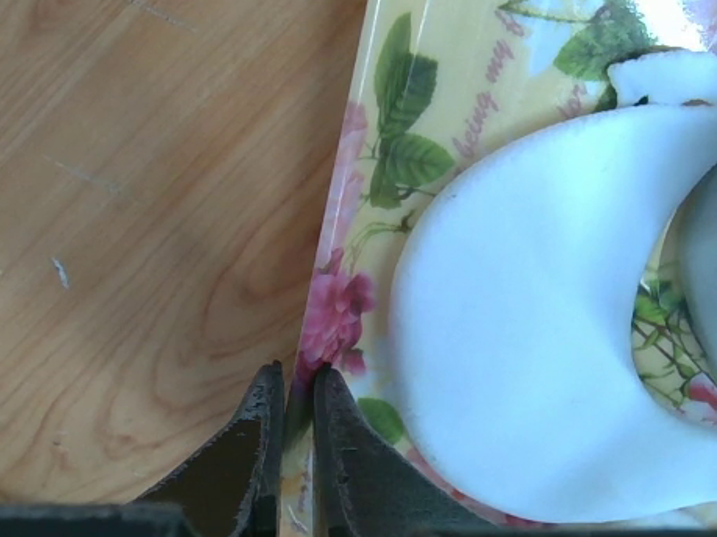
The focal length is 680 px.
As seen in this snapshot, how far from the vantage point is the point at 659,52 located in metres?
0.129

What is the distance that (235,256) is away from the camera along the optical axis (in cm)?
14.3

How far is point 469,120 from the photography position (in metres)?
0.132

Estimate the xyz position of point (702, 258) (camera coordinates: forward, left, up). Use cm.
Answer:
(13.7, -6.7, 0.2)

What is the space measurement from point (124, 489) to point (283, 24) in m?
0.117

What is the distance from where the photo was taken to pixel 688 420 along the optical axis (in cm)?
15.9

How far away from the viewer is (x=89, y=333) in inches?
5.81

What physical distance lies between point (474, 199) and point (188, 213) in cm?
5.8

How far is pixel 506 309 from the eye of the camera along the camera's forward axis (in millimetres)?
141

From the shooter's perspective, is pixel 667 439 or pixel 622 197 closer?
pixel 622 197

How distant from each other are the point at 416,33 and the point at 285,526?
124 millimetres

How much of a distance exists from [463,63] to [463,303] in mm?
47

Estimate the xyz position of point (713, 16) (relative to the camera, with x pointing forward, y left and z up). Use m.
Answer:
(0.128, -0.063, 0.045)

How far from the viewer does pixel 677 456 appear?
0.516 ft

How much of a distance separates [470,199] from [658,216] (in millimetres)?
39

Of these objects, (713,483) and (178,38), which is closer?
(178,38)

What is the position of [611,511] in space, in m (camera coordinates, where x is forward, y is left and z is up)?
(0.158, -0.059, -0.057)

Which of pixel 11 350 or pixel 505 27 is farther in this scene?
pixel 11 350

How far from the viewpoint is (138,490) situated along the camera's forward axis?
0.165m

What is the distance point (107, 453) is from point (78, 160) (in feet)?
0.239

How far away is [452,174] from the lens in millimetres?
136
